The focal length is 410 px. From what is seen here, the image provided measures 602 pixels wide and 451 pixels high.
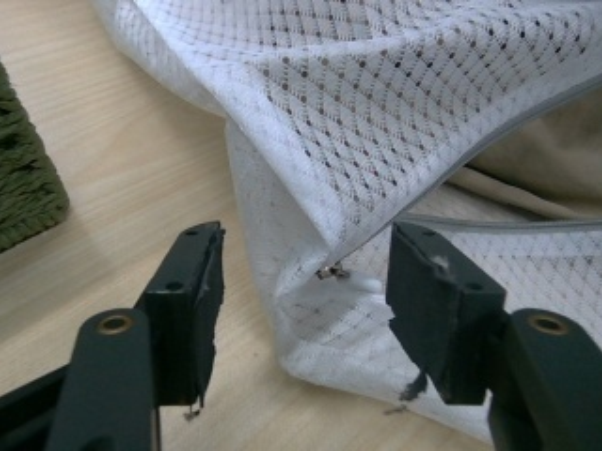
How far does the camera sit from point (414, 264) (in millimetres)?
88

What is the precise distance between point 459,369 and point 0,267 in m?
0.162

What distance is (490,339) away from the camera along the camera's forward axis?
0.238 ft

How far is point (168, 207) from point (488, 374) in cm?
14.6

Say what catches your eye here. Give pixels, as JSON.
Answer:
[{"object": "white mesh bag", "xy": [441, 113]}]

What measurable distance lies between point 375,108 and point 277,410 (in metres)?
0.106

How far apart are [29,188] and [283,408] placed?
0.120m

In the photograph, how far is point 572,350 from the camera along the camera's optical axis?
2.46 inches

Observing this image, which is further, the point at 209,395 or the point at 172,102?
the point at 172,102

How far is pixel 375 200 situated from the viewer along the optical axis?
0.439ft

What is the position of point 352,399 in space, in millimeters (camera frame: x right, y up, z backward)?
(18, -60, -141)

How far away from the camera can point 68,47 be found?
9.71 inches

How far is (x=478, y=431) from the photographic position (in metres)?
0.128

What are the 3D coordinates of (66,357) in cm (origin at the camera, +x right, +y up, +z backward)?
(-8.0, -4.5, -13.3)

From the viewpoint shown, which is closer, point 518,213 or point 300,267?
point 300,267

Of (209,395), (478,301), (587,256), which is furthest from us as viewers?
(587,256)

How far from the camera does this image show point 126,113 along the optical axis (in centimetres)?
21.6

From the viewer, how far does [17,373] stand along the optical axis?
5.01 inches
